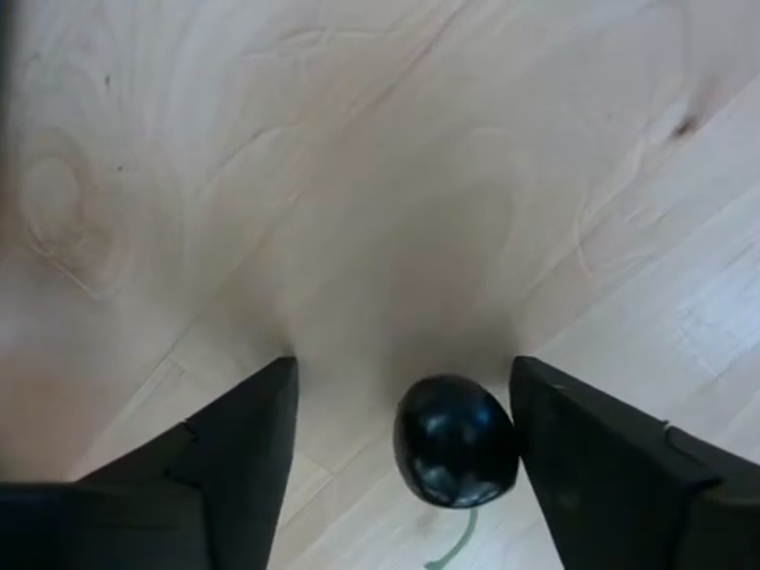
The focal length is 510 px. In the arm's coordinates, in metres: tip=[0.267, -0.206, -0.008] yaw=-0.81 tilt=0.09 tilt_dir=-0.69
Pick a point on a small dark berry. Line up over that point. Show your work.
Small dark berry: at (458, 440)
Where the gripper would land: (390, 379)
Offset right in the image ~ 0.009 m
Offset up in the image ~ -0.002 m
Image right, in the arm's axes = (cos(yaw), sin(yaw)) = (cos(-0.81), sin(-0.81)) = (0.689, -0.724)
Image up, in the arm's axes = (-sin(yaw), cos(yaw)) = (0.724, 0.689)
Move = offset right * image right + offset up * image up = 0.009 * (0.689, -0.724) + (-0.002) * (0.724, 0.689) = (0.005, -0.008) m
New position = tip + move = (0.267, -0.206) + (0.005, -0.008) = (0.272, -0.214) m
Length of the move = sqrt(0.005**2 + (-0.008)**2) = 0.009 m
Lined up before the move (within 0.02 m)? 0.009 < 0.02, so yes
